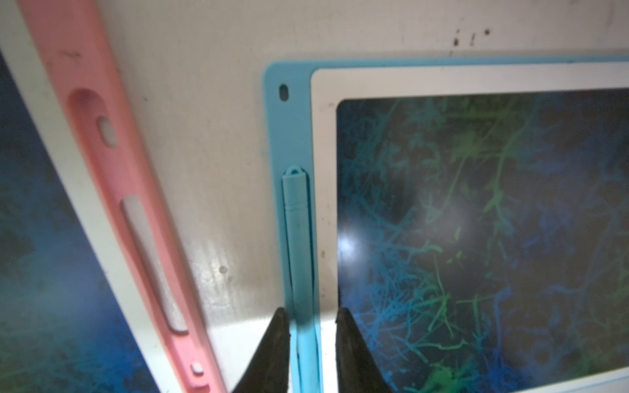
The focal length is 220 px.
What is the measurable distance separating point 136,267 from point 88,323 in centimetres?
2.9

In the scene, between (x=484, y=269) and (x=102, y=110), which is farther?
(x=484, y=269)

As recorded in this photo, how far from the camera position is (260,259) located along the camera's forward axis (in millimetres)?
85

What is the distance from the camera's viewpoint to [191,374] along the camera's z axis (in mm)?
96

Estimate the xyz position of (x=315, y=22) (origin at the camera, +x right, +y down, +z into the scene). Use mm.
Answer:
(1, -48, 66)

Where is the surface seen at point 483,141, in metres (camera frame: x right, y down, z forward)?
(0.062, -0.018, 0.080)

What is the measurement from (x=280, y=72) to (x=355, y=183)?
0.041m

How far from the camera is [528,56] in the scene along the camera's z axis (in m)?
0.078

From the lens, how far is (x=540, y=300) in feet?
0.365

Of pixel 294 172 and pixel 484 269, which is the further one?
pixel 484 269

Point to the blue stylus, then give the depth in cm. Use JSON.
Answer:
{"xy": [297, 238], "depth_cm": 8.1}

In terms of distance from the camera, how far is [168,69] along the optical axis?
0.209 feet

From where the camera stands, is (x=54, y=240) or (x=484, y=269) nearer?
(x=54, y=240)

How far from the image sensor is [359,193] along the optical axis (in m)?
0.079

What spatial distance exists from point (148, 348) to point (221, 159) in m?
0.079

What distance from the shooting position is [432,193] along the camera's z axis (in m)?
0.084

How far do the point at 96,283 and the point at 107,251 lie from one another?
1.3 centimetres

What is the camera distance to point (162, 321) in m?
0.086
